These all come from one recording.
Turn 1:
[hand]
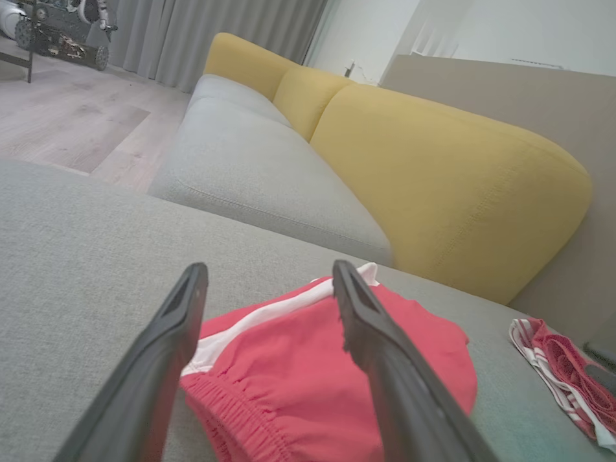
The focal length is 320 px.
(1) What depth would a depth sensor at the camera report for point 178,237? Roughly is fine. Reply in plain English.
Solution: Point 178,237 sits 336 mm from the camera.
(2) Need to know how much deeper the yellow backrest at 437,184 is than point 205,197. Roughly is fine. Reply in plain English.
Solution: From the viewpoint, the yellow backrest at 437,184 is farther than point 205,197 by approximately 215 mm.
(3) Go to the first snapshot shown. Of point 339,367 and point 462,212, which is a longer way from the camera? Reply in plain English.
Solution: Of point 339,367 and point 462,212, the one farther from the camera is point 462,212.
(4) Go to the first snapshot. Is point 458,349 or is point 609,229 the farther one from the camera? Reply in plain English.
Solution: Between point 458,349 and point 609,229, the more distant from the lens is point 609,229.
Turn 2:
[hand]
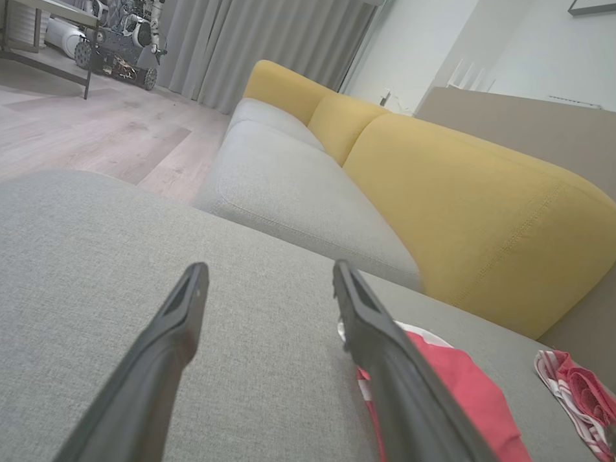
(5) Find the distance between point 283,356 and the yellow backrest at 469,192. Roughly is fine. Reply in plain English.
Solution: Measured in 3D, the distance from point 283,356 to the yellow backrest at 469,192 is 739 mm.
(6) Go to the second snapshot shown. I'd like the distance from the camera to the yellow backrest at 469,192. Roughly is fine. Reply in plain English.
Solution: The estimated depth of the yellow backrest at 469,192 from the camera is 843 mm.
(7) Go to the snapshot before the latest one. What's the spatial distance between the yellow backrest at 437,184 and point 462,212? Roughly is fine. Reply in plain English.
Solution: The real-world distance between the yellow backrest at 437,184 and point 462,212 is approximately 104 mm.
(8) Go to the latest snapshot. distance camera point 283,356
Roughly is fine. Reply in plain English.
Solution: Seen from the camera, point 283,356 lies at a depth of 272 mm.
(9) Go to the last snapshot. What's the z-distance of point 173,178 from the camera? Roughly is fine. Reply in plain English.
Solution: The photo places point 173,178 at a depth of 1408 mm.
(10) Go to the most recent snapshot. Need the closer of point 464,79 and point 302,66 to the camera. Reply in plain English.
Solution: The nearer to the camera, of point 464,79 and point 302,66, is point 464,79.
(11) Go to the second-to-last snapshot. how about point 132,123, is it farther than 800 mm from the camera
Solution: yes
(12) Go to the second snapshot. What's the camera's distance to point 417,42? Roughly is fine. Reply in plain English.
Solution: Point 417,42 is at a depth of 2200 mm.
